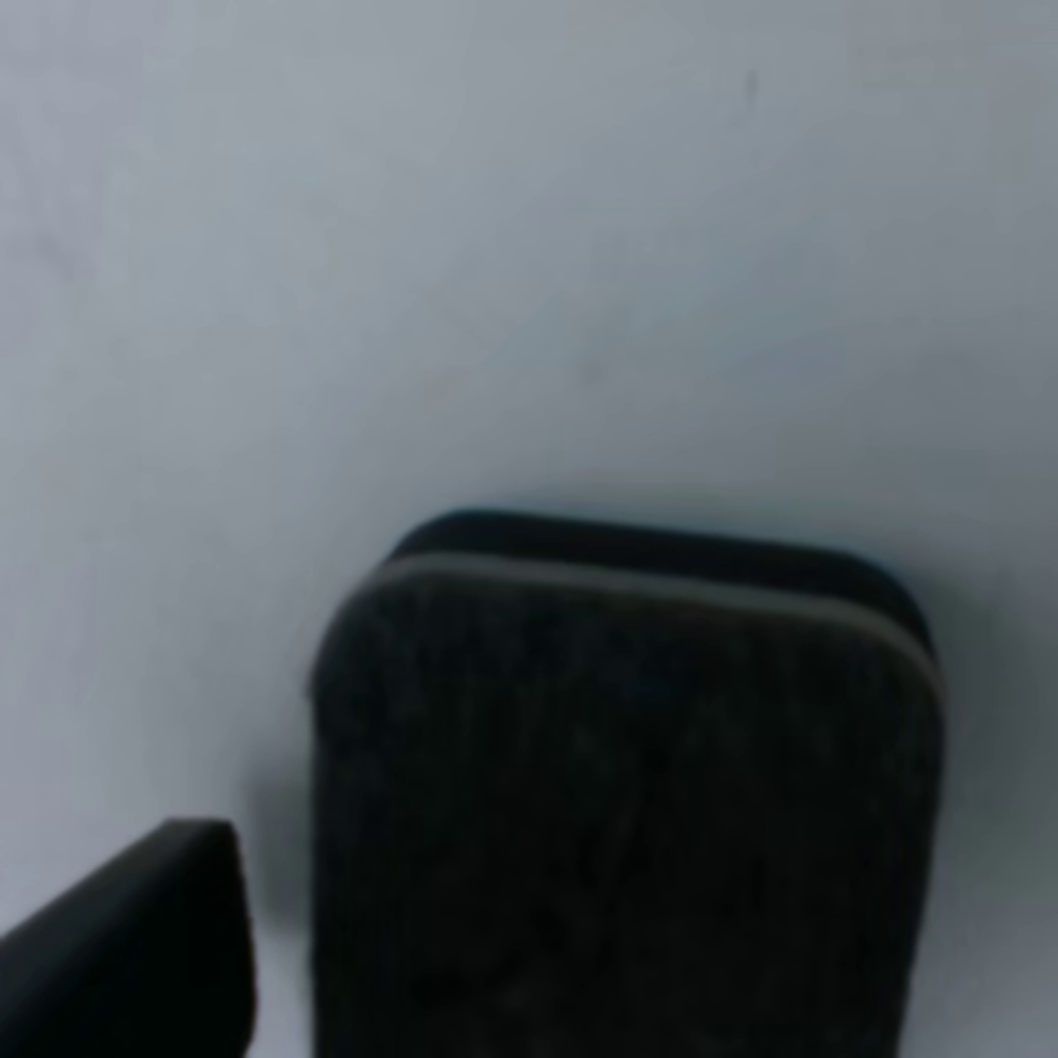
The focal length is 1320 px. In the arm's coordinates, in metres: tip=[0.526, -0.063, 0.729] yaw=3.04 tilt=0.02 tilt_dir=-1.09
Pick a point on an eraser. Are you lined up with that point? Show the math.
Eraser: pixel (629, 794)
Where the gripper would land: (751, 879)
Gap right in the picture ≈ -0.010 m
Gap up in the picture ≈ 0.014 m
Picture right, in the arm's axes = (cos(yaw), sin(yaw)) = (cos(3.04), sin(3.04)) = (-0.995, 0.101)
Picture up, in the arm's axes = (-sin(yaw), cos(yaw)) = (-0.101, -0.995)
Move = gap right × picture right + gap up × picture up = -0.010 × (-0.995, 0.101) + 0.014 × (-0.101, -0.995) = (0.009, -0.015) m
Target = tip + move = (0.526, -0.063) + (0.009, -0.015) = (0.535, -0.078) m
Distance to move = √(0.009² + (-0.015)²) = 0.017 m
Lined up (within 0.02 m)? 0.017 < 0.02, so yes
